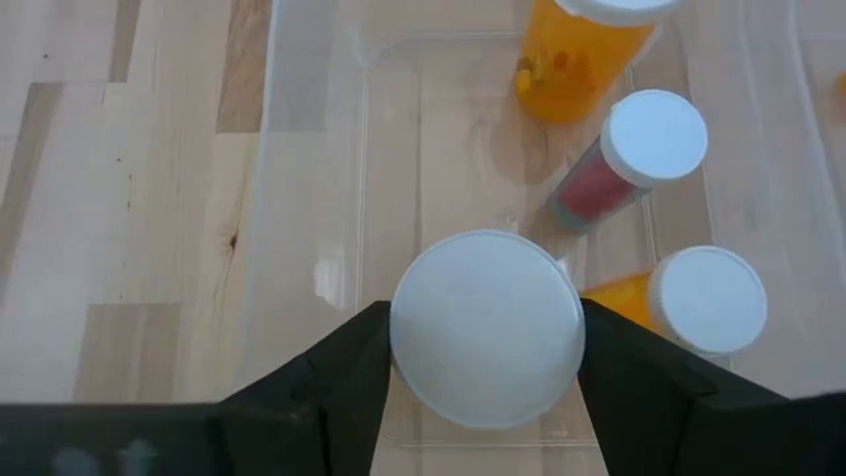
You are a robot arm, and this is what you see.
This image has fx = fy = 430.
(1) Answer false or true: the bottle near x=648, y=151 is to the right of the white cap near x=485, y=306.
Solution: true
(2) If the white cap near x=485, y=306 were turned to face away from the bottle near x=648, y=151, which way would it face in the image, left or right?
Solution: left
